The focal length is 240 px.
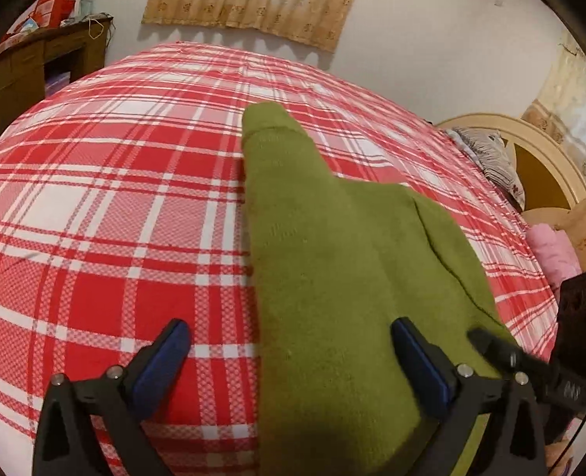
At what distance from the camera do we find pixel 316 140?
0.954 ft

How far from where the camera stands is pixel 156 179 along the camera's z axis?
0.150 m

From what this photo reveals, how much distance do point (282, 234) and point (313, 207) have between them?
24mm

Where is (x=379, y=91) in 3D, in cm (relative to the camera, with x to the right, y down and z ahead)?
(79.9, -135.1, 178.8)

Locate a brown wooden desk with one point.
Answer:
[34, 68]

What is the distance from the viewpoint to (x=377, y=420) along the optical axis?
0.066 meters

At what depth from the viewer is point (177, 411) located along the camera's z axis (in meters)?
0.073

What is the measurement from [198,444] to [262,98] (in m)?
0.426

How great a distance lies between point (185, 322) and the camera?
0.314 feet

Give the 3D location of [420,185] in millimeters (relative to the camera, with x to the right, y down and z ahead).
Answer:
(208, -89, 346)

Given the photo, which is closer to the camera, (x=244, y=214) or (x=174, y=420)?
(x=174, y=420)

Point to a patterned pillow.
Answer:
(489, 153)

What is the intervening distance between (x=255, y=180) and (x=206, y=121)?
0.153 meters

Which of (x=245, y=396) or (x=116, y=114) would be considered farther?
(x=116, y=114)

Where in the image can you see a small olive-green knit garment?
(326,259)

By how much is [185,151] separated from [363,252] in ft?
0.545

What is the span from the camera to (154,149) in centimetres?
17.2

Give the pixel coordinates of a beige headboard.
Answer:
(536, 150)

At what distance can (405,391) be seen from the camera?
0.256ft

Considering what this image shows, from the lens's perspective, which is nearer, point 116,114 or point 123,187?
point 123,187

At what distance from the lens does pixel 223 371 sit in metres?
0.093
